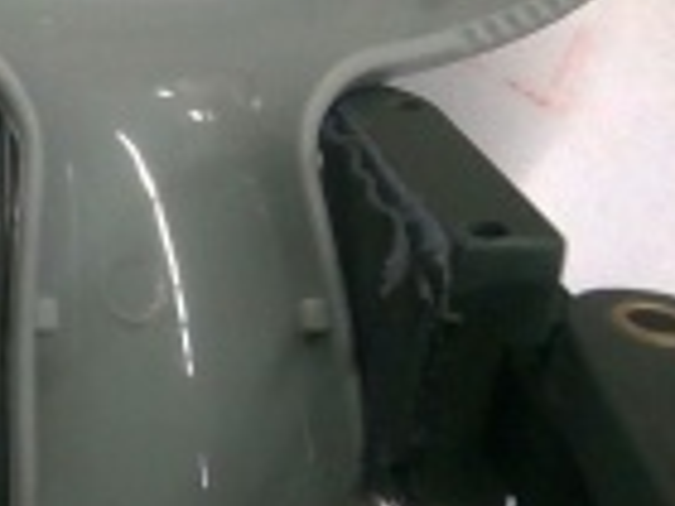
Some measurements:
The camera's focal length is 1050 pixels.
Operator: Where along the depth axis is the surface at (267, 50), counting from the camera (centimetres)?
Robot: It's roughly 11.3 centimetres from the lens.
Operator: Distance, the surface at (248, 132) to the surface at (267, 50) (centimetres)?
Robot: They're about 1.5 centimetres apart.
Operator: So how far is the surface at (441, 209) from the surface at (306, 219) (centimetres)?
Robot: Approximately 1.7 centimetres.
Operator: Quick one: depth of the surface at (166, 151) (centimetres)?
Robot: It's roughly 9.9 centimetres from the lens.
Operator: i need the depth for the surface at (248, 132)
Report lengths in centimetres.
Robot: Roughly 10.2 centimetres.
